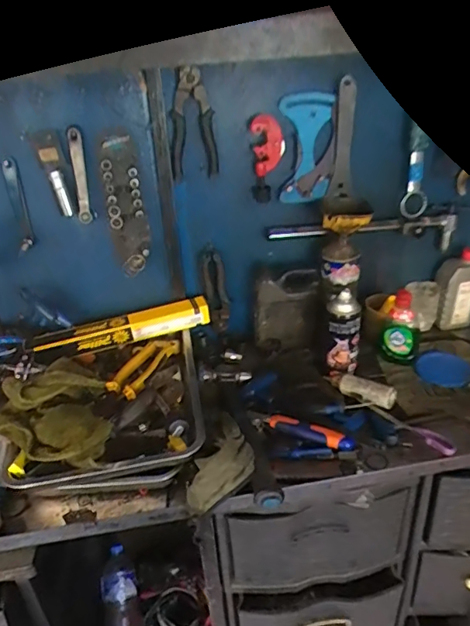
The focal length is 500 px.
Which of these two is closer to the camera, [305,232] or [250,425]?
[250,425]

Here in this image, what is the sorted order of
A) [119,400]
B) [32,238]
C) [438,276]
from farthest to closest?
[438,276]
[32,238]
[119,400]

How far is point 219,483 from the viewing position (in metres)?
0.713

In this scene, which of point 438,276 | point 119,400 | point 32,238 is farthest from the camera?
point 438,276

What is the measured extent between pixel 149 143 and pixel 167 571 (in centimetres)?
109.1

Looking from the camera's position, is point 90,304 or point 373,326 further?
point 373,326

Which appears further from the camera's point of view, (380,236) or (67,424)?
(380,236)

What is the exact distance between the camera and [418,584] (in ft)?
3.214

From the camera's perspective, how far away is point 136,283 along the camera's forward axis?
0.963 m

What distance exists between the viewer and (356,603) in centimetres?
88.3

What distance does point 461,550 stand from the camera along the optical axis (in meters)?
0.904

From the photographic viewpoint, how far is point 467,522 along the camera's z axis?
2.872 feet

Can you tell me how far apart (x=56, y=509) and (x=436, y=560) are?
0.684m

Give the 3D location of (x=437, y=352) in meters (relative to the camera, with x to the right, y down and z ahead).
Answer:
(0.414, 0.080, 1.033)

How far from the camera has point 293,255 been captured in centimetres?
101.0

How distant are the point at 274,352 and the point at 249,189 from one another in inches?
12.94

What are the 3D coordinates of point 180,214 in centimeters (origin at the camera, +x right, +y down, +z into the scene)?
(-10.2, -18.3, 93.9)

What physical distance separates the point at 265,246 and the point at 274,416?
336 mm

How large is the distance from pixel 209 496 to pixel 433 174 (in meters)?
0.723

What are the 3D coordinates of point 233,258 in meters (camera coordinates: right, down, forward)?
(-0.002, -0.108, 0.992)

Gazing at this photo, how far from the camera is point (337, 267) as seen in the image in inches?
37.90

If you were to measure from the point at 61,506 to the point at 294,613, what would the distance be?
448 mm

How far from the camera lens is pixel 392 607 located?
2.938 ft
